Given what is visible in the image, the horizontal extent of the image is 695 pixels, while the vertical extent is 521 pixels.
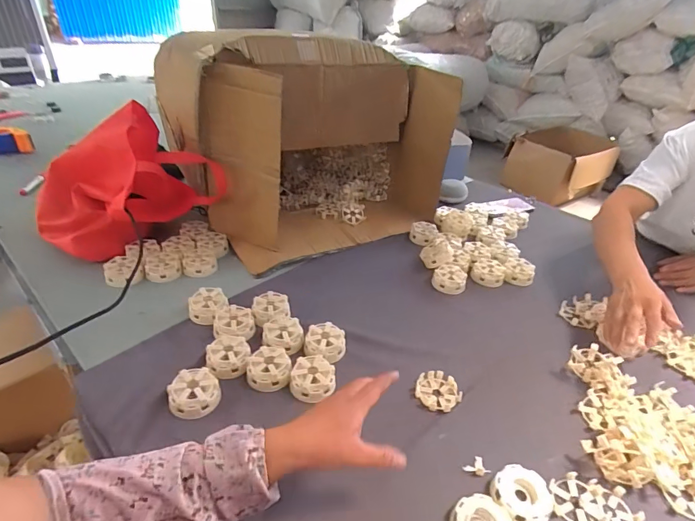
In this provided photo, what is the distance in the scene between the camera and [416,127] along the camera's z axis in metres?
1.045

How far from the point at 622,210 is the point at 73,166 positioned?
3.808 ft

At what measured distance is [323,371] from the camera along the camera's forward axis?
0.605 m

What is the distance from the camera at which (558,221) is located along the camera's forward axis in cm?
112.6

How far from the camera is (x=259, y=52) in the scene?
2.840 ft

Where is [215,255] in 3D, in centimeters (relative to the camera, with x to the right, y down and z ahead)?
(-28.5, -1.1, 87.6)

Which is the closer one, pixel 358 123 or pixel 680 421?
pixel 680 421

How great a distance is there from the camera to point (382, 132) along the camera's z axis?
1085 millimetres

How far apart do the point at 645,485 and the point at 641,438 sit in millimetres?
61

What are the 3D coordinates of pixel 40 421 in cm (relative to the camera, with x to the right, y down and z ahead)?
(-80.9, 42.5, 106.4)

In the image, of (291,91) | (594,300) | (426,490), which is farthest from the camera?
(291,91)

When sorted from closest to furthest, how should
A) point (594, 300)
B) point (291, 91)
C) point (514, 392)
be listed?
point (514, 392), point (594, 300), point (291, 91)

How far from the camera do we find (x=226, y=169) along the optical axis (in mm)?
867

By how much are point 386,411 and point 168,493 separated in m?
0.318

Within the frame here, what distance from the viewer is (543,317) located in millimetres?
786

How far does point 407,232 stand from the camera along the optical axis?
1.026 meters

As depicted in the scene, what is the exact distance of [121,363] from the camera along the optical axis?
632 mm

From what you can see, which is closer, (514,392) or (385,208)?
(514,392)

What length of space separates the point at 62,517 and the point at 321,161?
1008 millimetres

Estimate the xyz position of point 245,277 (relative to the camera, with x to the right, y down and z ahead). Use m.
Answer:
(-0.215, 0.037, 0.850)

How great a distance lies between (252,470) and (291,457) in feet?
0.130

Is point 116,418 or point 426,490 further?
point 116,418

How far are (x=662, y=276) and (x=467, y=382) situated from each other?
0.579 metres
